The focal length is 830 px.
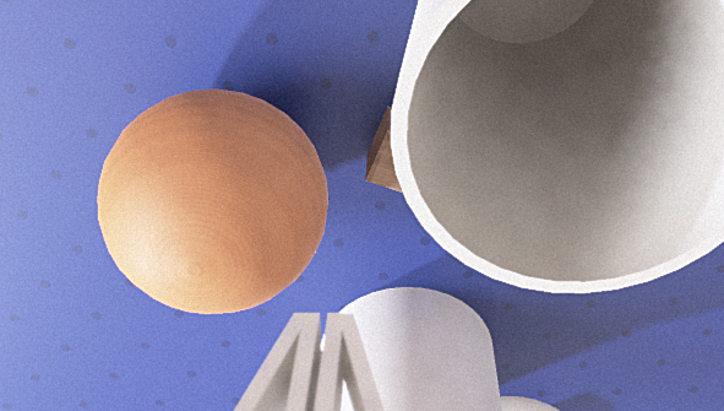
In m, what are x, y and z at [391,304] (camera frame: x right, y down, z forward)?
(0.011, 0.036, 0.302)

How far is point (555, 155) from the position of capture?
0.21 meters

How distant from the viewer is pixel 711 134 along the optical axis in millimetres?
176

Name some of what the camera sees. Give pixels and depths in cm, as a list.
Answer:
- cup [591,91]: 22.1 cm
- ball [212,201]: 21.8 cm
- mug [450,391]: 26.9 cm

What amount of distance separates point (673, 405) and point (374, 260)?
0.473ft

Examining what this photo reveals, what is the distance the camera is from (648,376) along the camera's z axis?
33.1cm

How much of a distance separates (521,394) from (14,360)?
0.20m

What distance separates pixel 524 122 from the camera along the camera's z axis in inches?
8.59

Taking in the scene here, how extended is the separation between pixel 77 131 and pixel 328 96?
0.276ft

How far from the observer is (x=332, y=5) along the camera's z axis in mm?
251

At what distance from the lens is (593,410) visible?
1.124 feet

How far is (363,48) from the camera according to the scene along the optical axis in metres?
0.26

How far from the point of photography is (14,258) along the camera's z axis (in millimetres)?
308

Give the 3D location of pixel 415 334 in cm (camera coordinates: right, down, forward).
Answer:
(1.9, 4.5, 28.8)

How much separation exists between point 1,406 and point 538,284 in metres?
0.26
